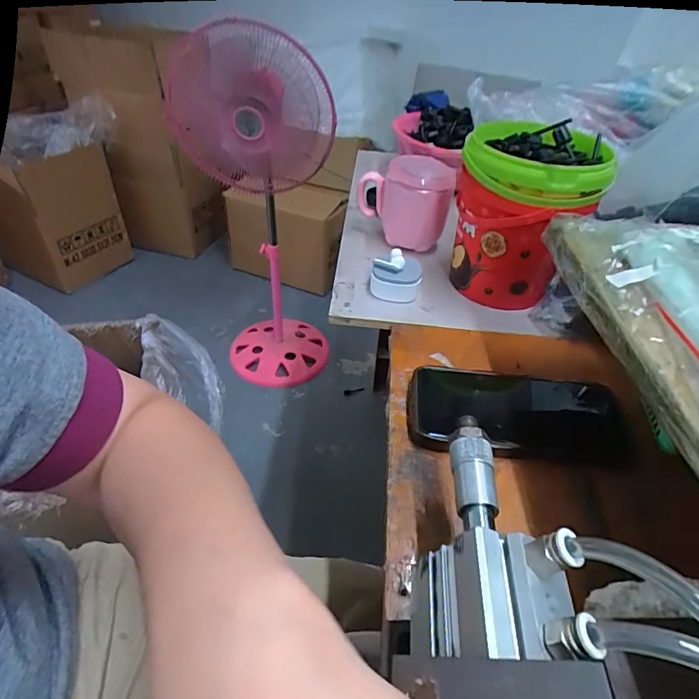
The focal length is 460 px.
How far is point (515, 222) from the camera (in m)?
0.414
